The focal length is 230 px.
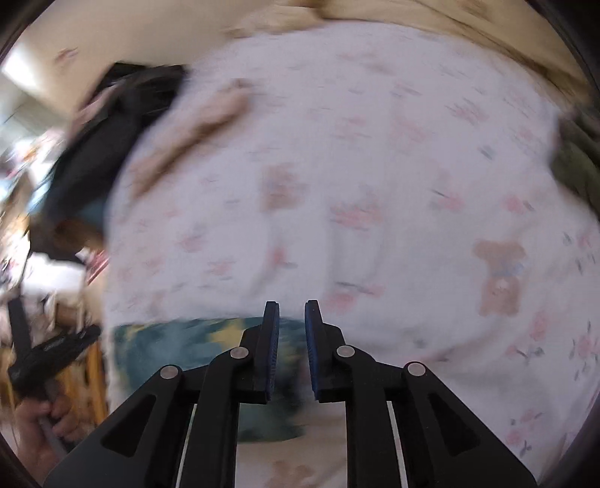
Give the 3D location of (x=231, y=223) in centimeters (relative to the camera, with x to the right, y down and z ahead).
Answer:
(-6.7, -3.0, 26.9)

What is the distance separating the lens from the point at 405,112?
21.5 cm

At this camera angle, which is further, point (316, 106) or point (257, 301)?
point (316, 106)

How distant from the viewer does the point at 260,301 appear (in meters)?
0.212

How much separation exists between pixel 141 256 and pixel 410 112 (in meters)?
0.465

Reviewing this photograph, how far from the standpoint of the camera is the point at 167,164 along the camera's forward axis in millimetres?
411

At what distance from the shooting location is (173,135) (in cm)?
40.8

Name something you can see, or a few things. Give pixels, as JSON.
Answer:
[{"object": "pants", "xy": [180, 341]}]

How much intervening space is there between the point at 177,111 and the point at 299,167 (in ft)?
2.268

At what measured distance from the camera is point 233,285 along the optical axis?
0.762 feet

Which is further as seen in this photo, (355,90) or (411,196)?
(355,90)

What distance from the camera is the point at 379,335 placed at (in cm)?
15.8

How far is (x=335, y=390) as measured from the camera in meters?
0.063

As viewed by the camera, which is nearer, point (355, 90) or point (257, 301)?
point (257, 301)

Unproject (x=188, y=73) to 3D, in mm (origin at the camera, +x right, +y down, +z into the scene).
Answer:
(-578, -1018, 945)

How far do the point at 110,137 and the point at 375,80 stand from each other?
0.798 meters

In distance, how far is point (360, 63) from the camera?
29.1cm

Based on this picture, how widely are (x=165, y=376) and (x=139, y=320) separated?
29.5 cm
